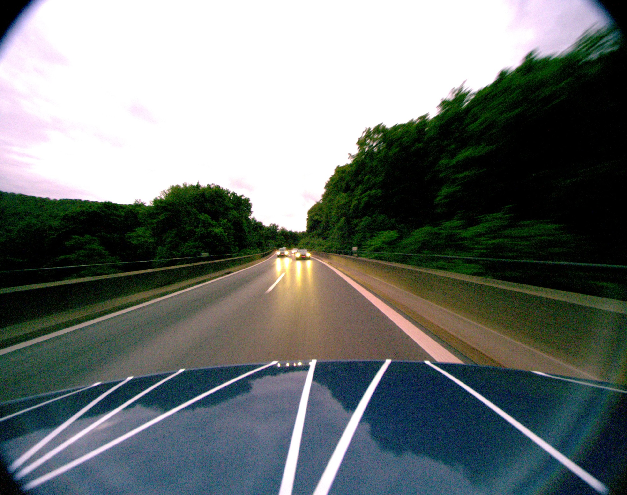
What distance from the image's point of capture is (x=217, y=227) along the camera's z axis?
51.9 m

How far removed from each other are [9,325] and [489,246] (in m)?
23.0

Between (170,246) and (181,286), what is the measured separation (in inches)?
1902

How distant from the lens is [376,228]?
41023mm

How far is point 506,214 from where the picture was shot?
1919 centimetres

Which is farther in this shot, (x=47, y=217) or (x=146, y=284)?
(x=47, y=217)

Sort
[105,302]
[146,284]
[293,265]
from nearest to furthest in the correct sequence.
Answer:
[105,302], [146,284], [293,265]

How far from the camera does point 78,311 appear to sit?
5.80 m

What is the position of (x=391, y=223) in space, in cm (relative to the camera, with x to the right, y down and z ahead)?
(1321, -449, 3769)

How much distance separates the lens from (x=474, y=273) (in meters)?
14.9

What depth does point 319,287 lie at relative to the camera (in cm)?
922

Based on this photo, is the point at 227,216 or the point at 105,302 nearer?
the point at 105,302

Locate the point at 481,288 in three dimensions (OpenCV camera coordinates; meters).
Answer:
(12.17, 2.83, 16.03)

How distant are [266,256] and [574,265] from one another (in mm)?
37142

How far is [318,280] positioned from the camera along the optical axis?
1099 cm

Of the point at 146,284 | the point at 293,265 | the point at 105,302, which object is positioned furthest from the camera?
the point at 293,265

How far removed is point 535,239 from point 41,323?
81.9 ft

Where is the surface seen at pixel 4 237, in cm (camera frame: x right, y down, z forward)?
(-9451, -364, 6710)

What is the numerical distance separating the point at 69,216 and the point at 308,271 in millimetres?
93374

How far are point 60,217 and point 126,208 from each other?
55.1 ft

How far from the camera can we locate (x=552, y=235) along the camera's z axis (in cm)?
1639

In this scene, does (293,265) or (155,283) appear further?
(293,265)

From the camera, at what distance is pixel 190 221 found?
56.3 metres
